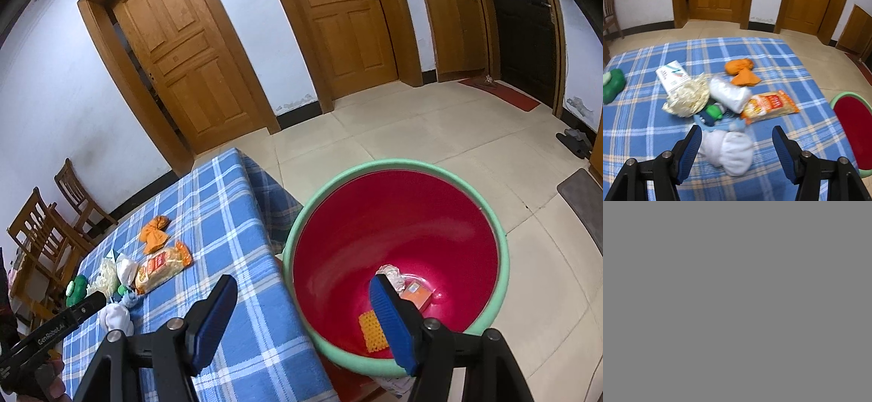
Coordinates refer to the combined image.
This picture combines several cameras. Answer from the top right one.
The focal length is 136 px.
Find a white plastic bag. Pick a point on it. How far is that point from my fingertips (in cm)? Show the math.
Where the fingertips would meet: at (738, 128), depth ≈ 13.1 cm
White plastic bag: at (729, 94), depth ≈ 18.4 cm
Ahead = object depth − fingertip depth = 18.4 − 13.1 = 5.3 cm
Right of the fingertips ≈ -1.2 cm
Down from the fingertips ≈ -3.2 cm
Straight-line distance = √(ahead² + right² + down²) = √(5.3² + (-1.2)² + (-3.2)²) = 6.3 cm
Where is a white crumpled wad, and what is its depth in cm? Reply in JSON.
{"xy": [729, 151], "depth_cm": 13.3}
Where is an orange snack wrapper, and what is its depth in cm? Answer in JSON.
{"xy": [770, 106], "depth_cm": 19.9}
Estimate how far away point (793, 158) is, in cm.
7.0
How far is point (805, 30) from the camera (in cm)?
185.0
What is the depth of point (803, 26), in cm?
179.4
